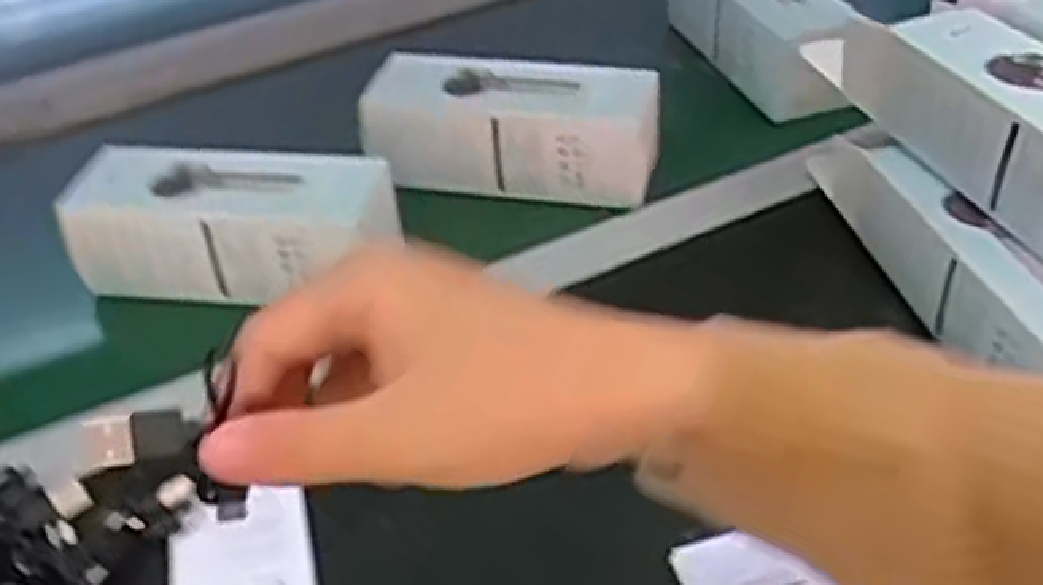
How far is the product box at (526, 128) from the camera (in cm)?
64.8
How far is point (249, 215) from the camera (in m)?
0.56
